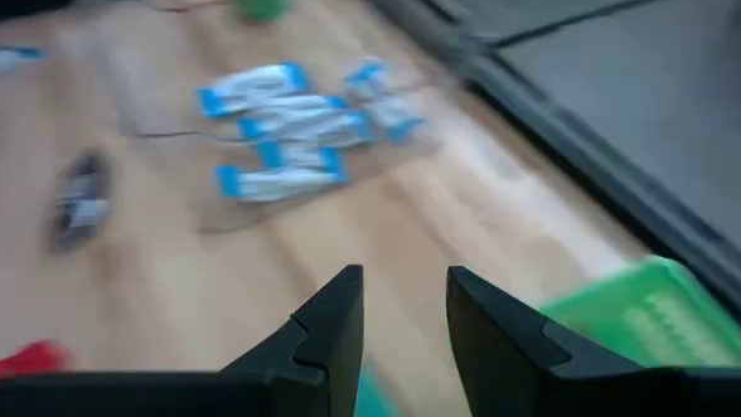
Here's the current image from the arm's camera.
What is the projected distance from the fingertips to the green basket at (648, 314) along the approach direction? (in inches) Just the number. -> 4.5
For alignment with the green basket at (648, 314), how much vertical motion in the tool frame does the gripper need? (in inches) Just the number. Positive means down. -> 3.3
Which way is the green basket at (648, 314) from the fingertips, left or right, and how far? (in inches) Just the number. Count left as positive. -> -6.1
